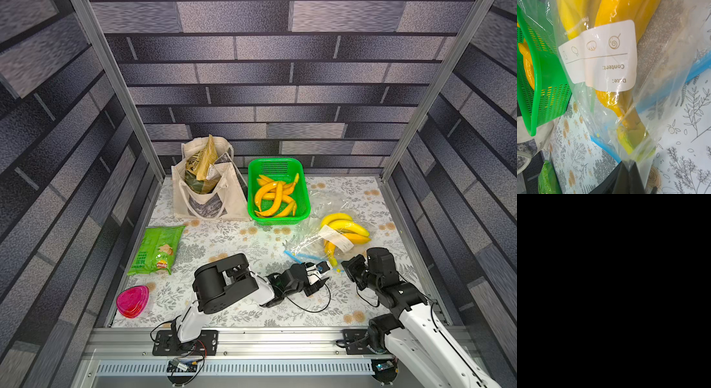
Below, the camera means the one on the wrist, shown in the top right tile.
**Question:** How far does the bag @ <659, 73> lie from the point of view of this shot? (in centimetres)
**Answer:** ~15.8 cm.

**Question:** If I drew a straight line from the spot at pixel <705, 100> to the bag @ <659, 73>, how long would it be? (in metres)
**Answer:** ~0.058 m.

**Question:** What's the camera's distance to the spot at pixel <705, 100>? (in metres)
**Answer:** ~0.126 m.

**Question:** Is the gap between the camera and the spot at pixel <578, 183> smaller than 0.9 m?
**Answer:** Yes.

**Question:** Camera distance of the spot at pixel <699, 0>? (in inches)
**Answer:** ~4.7 in.

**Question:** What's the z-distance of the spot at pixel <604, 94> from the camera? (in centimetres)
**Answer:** ~12.8 cm.

